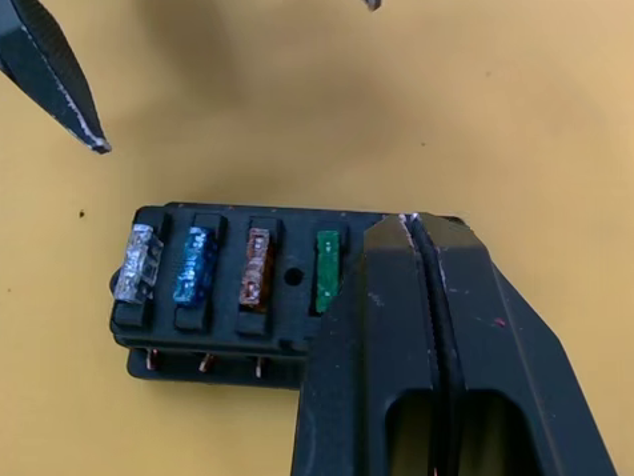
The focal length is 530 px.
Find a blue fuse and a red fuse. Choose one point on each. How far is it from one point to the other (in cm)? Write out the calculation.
Blue fuse: at (193, 286), depth: about 13.2 cm
Red fuse: at (259, 255), depth: about 13.6 cm
Offset in the image plane: about 1.7 cm
Depth offset = 13.6 - 13.2 = 0.4 cm
Straight-line distance = sqrt(offset in the image plane^2 + depth offset^2) = sqrt(1.7^2 + 0.4^2) = 1.7 cm
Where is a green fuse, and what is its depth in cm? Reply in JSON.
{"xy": [326, 239], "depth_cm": 13.9}
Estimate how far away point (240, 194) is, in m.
0.172
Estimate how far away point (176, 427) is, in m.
0.146
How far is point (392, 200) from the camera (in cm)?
17.1
